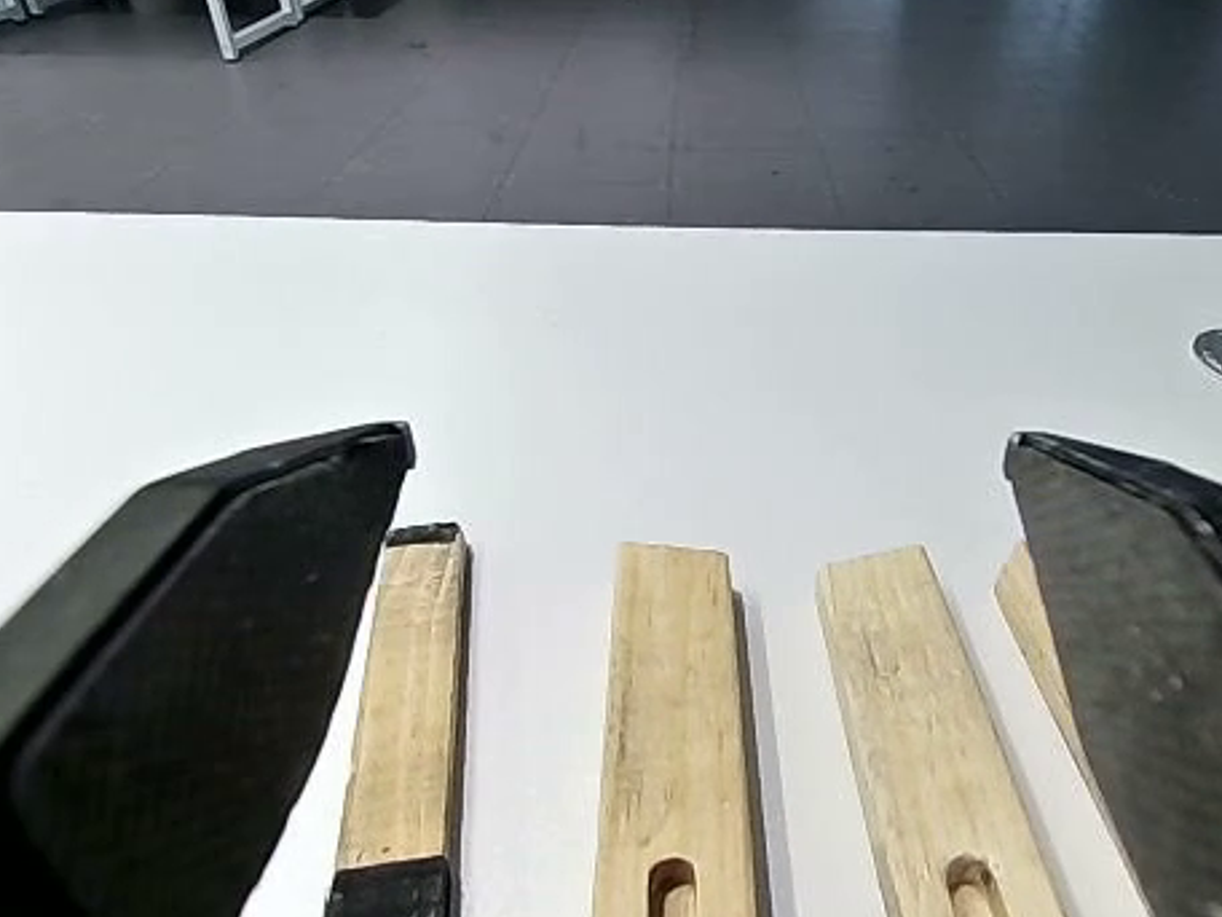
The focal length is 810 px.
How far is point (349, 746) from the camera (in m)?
0.219
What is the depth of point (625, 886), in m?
0.175
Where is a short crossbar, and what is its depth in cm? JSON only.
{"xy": [400, 757], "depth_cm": 20.3}
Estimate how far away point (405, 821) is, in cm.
19.1
